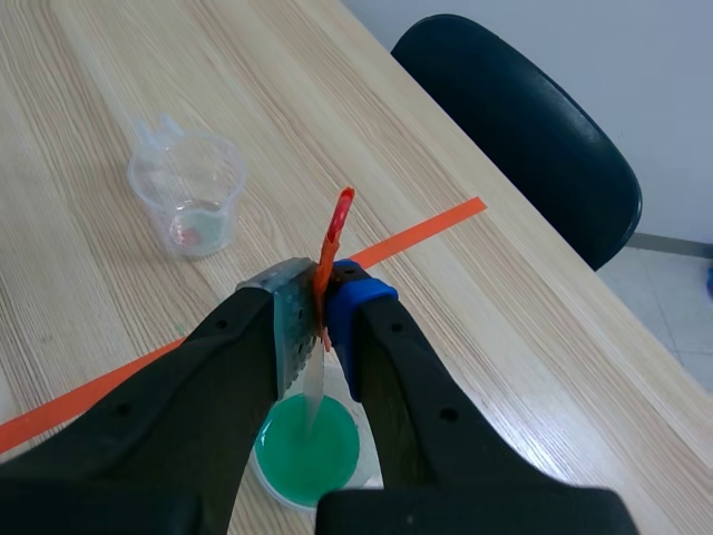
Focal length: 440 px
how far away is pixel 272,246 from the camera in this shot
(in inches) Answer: 17.5 in
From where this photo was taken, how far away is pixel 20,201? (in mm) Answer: 405 mm
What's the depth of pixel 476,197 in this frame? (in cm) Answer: 54.5 cm
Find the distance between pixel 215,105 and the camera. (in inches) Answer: 20.5 in
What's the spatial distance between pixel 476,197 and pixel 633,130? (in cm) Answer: 86.7 cm
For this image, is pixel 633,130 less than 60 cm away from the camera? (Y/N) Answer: N
